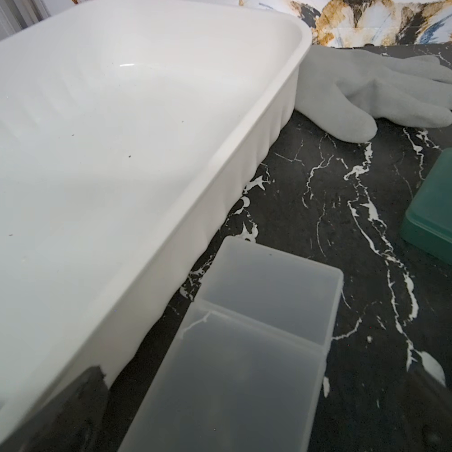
Prompt: Compute the distance along the gripper's forward axis from the finger tips to the grey glove at (357, 87). Use inches.
Response: Approximately 8.9 inches.

Prompt: For this frame, decide whether the end effector is aligned with the grey glove at (357, 87) to within 2 inches.
Response: No.

